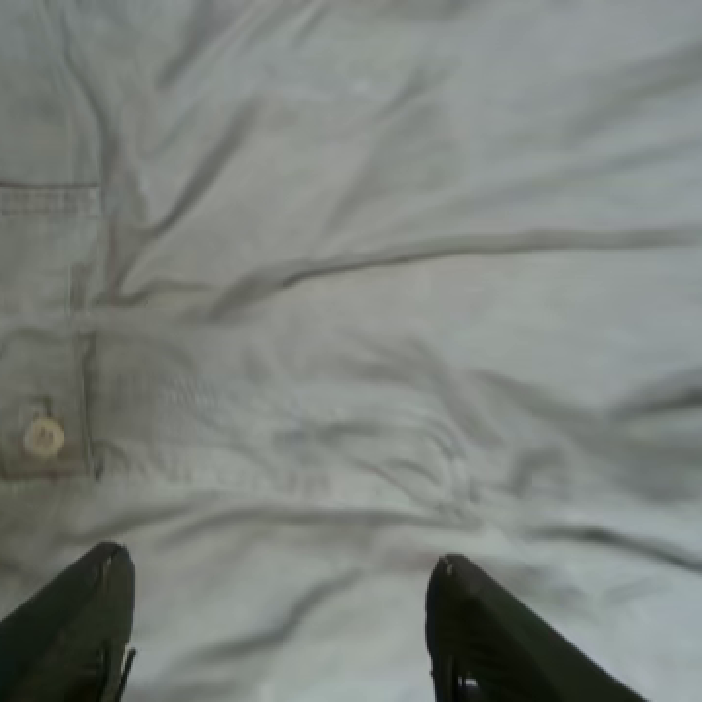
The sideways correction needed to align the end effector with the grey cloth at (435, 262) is 6.9 cm right.
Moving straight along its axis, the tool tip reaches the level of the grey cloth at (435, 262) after 20.7 cm.
